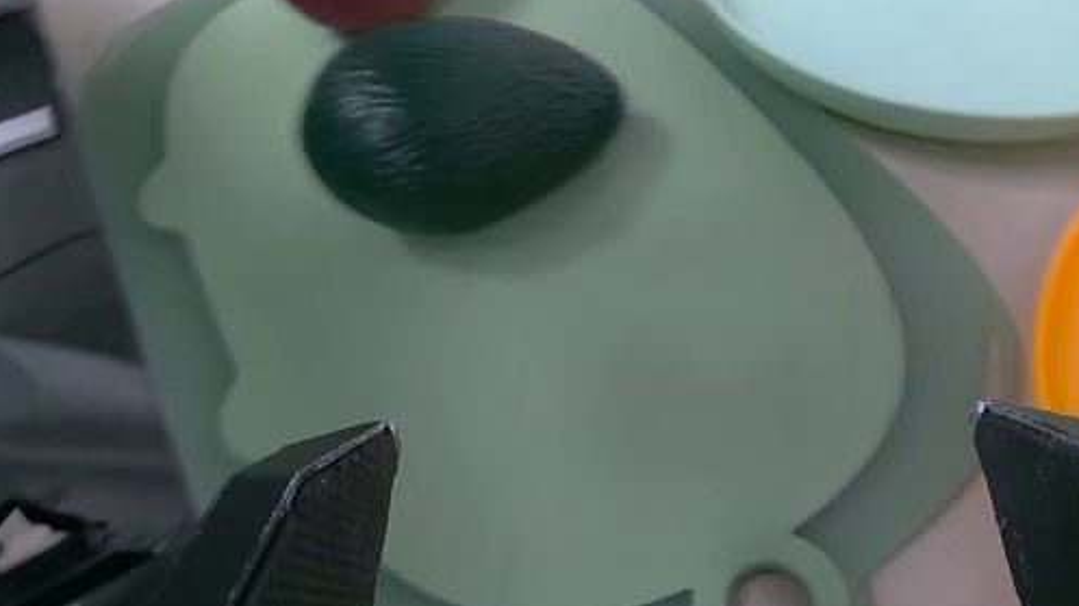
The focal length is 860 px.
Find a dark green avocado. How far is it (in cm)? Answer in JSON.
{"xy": [446, 122], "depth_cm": 21.6}
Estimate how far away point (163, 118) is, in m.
0.29
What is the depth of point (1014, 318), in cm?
21.6
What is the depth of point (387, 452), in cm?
9.8
